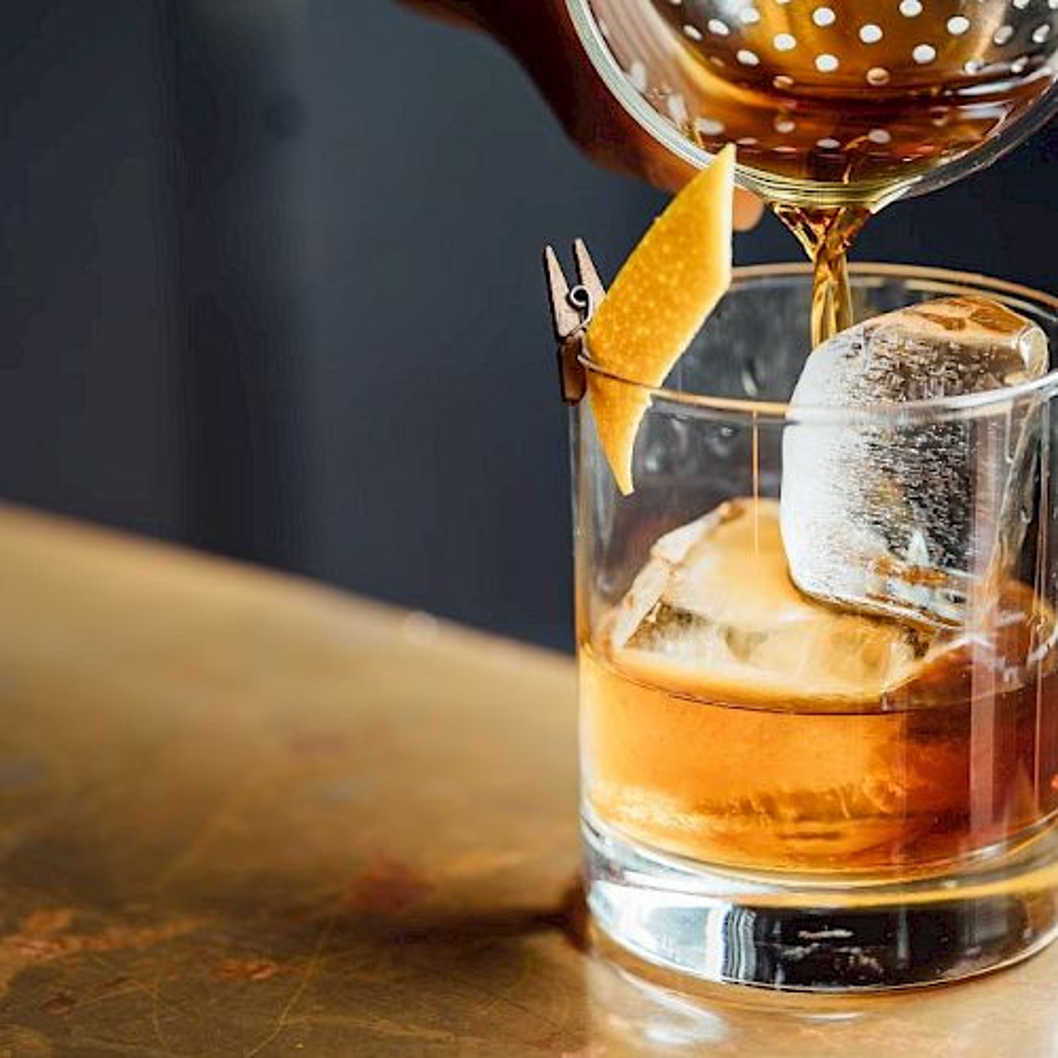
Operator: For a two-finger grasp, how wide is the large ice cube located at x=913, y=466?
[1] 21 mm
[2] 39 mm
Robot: 2
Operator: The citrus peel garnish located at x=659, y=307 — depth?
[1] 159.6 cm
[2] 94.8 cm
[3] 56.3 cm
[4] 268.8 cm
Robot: 3
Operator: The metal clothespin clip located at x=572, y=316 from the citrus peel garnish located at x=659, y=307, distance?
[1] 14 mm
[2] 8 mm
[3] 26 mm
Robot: 3
